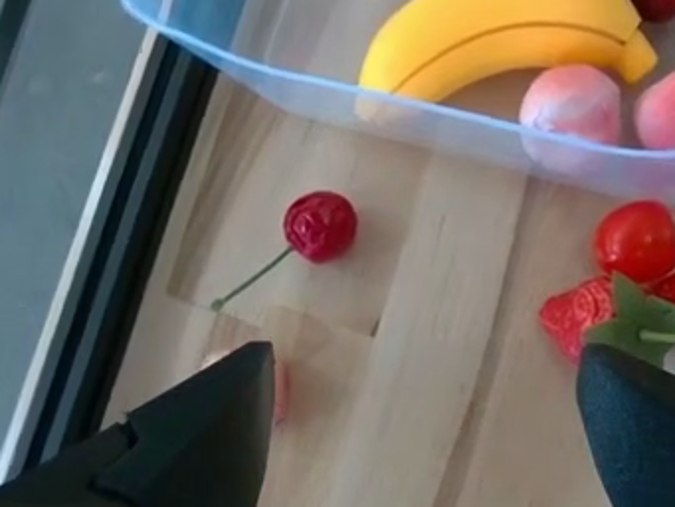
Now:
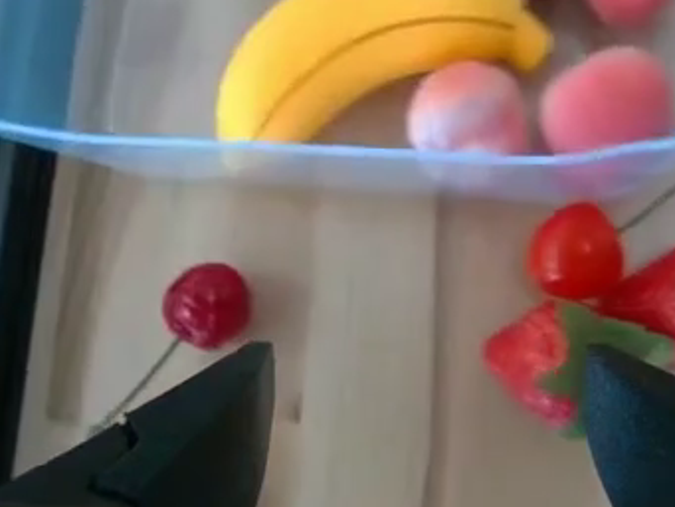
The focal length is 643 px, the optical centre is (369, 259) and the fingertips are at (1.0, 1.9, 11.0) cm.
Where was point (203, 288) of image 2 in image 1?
[320, 210]
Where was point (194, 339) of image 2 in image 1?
[305, 251]
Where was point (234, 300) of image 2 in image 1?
[344, 225]
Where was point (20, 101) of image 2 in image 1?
[201, 22]
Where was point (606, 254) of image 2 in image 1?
[664, 247]
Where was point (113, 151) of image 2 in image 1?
[265, 79]
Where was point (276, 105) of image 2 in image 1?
[414, 70]
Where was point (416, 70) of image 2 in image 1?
[537, 64]
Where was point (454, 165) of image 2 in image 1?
[552, 145]
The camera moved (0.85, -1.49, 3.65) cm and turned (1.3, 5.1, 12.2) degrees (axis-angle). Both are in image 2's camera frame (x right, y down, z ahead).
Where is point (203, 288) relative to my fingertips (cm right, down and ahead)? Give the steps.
In image 1: (320, 210)
Lens distortion: small
With the camera's turn undone = (320, 210) rotated by (-1.3, -5.1, -12.2) degrees = (255, 242)
Shift in x = 255 - 203 = 52 px
Pixels from centre = 255 - 369 = -114 px
Depth = (focal length × move right - pixels from centre × move ahead) / shift = (643 × 0.85 - (-114) × 3.65) / 52 = (546.55 - (-416.1)) / 52 = 962.65 / 52 = 18.5 cm
Right of the camera = (x - centre x) × depth / focal length = (203 - 369) × 18.5 / 643 = -4.8 cm
Down from the camera = (y - centre y) × depth / focal length = (288 - 259) × 18.5 / 643 = 0.8 cm
From the fingertips = (right, down, depth) - fingertips = (-4.8, 0.8, 18.5) - (1.0, 1.9, 11.0) = (-5.8, -1.1, 7.5) cm
Between the fingers? no
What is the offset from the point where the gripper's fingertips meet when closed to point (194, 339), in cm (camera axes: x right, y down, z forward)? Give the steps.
In image 1: (305, 251)
Lens distortion: small
With the camera's turn undone = (305, 251) rotated by (-1.3, -5.1, -12.2) degrees = (248, 285)
Shift in x = 248 - 194 = 54 px
Pixels from centre = 248 - 369 = -121 px
Depth = (focal length × move right - pixels from centre × move ahead) / shift = (643 × 0.85 - (-121) × 3.65) / 54 = (546.55 - (-441.65)) / 54 = 988.2 / 54 = 18.3 cm
Right of the camera = (x - centre x) × depth / focal length = (194 - 369) × 18.3 / 643 = -5.0 cm
Down from the camera = (y - centre y) × depth / focal length = (339 - 259) × 18.3 / 643 = 2.3 cm
From the fingertips = (right, down, depth) - fingertips = (-5.0, 2.3, 18.3) - (1.0, 1.9, 11.0) = (-6.0, 0.4, 7.3) cm
Between the fingers? no
